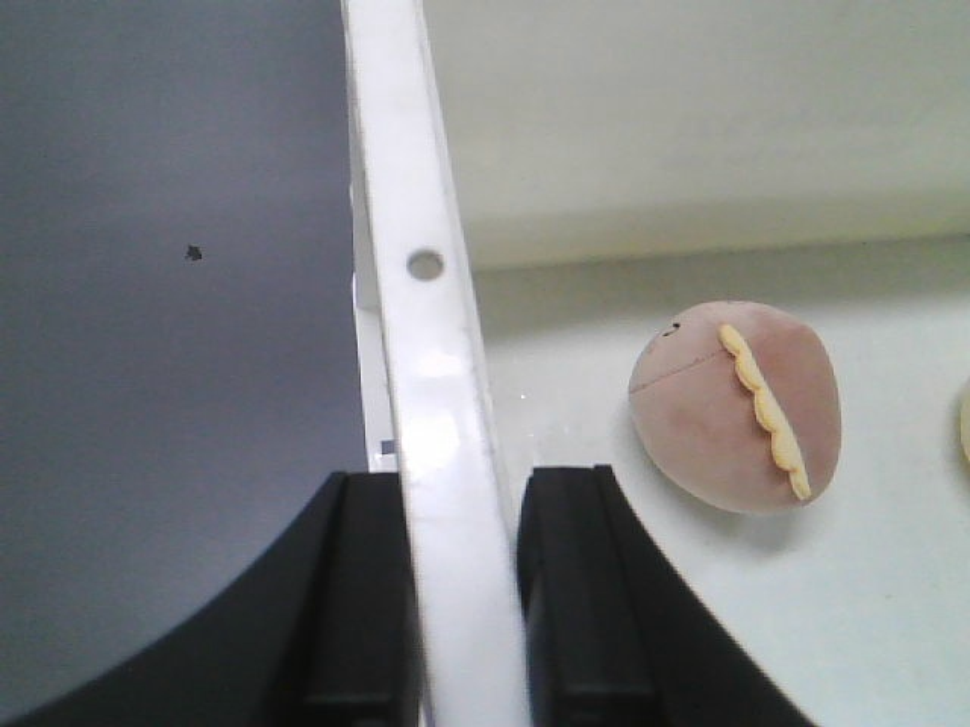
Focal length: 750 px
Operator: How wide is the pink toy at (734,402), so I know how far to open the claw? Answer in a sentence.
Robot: The physical width of the pink toy at (734,402) comes out to 8 cm.
